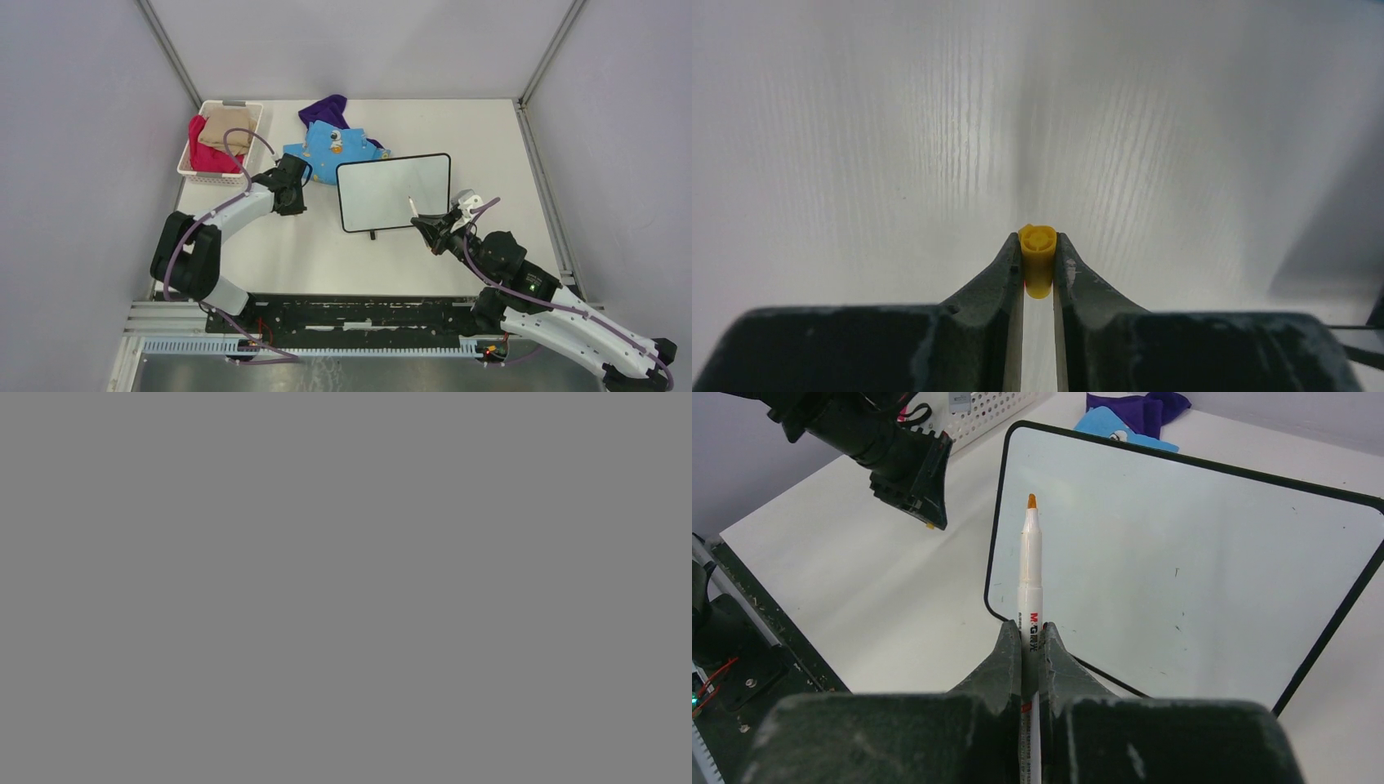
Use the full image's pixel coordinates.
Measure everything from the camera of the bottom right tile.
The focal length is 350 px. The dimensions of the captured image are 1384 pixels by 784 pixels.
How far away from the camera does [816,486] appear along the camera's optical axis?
64.8 centimetres

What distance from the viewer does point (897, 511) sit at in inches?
22.68

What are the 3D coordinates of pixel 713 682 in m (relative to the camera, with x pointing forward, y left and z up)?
(0.421, 0.388, -0.113)

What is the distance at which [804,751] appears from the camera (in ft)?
0.10

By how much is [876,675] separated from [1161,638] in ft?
1.05

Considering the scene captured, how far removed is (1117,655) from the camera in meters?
0.33

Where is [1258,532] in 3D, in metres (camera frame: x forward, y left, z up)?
(0.244, -0.154, 0.040)

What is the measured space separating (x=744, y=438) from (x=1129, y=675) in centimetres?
74.8

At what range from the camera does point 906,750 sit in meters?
0.03

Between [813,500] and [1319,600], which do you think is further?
[813,500]

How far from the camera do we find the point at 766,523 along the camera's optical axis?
1.986ft

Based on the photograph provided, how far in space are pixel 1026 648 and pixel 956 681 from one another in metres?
0.31

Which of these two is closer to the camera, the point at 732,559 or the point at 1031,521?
the point at 1031,521

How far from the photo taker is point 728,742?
1.253 ft

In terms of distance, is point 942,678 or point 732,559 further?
point 732,559

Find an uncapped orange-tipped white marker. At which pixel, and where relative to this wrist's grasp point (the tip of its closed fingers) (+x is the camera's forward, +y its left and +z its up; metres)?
(1029,568), offset (-0.021, 0.001, 0.024)

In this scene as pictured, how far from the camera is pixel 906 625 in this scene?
1.464 ft

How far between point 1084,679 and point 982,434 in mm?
672
